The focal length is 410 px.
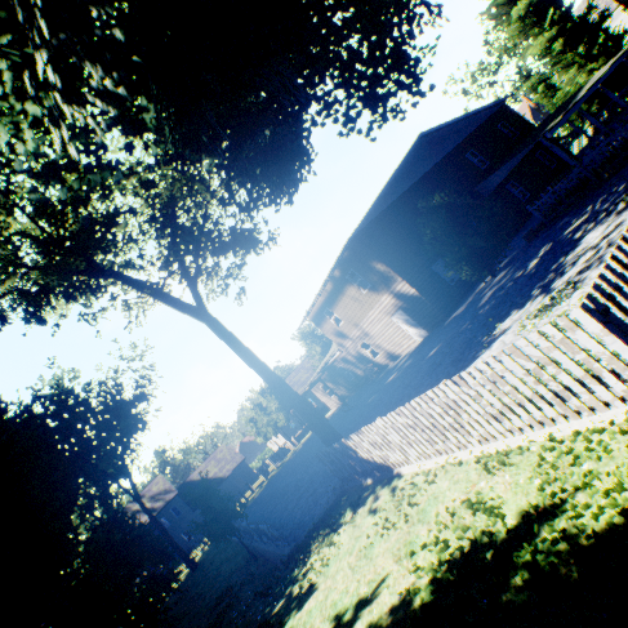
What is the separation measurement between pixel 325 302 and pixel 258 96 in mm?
15376

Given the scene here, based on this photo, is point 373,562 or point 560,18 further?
point 560,18

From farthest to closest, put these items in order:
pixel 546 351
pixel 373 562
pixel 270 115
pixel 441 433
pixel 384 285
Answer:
pixel 384 285, pixel 270 115, pixel 441 433, pixel 373 562, pixel 546 351

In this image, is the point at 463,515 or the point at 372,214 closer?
the point at 463,515

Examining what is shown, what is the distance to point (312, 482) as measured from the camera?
57.6ft

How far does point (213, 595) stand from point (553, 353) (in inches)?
884

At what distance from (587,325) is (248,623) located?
10.0 m

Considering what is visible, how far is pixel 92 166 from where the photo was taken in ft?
46.6

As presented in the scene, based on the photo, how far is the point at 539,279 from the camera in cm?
1323

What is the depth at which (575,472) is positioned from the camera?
15.0 ft

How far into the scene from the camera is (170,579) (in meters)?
20.3

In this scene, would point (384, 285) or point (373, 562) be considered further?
point (384, 285)

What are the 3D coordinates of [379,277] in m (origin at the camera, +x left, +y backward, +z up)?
(-3.75, -24.86, 2.04)

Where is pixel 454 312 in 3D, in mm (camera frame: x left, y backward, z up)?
(-7486, -23108, -9)

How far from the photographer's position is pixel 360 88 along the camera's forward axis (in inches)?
568

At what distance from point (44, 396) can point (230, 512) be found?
2457cm

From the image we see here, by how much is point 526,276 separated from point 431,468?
9613mm

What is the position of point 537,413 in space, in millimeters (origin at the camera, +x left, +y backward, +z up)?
(-2944, -5686, -1342)

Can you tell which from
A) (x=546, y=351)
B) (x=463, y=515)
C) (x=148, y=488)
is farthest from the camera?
(x=148, y=488)

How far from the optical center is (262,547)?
1541 centimetres

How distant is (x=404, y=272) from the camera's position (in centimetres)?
2410

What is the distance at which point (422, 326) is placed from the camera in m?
25.1

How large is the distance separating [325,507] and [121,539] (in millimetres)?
14198
